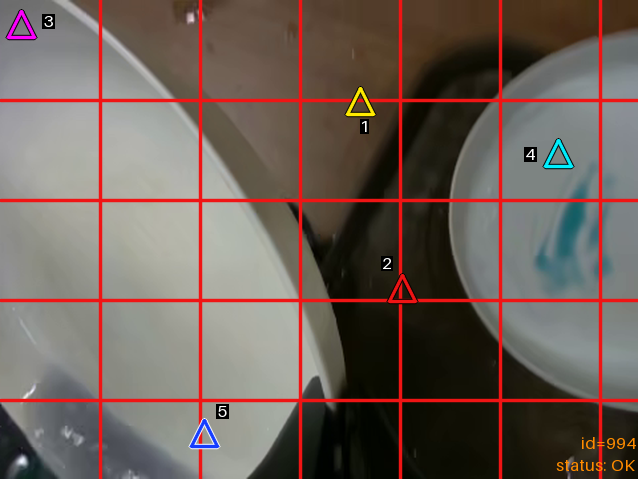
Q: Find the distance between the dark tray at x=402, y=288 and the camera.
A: around 245 mm
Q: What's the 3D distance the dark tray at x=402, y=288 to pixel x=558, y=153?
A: around 116 mm
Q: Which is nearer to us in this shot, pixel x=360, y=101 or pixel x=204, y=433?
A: pixel x=204, y=433
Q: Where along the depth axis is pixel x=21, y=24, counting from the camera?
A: around 107 mm
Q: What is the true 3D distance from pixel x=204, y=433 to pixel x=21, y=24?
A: around 120 mm
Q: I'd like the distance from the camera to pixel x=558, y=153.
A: around 235 mm
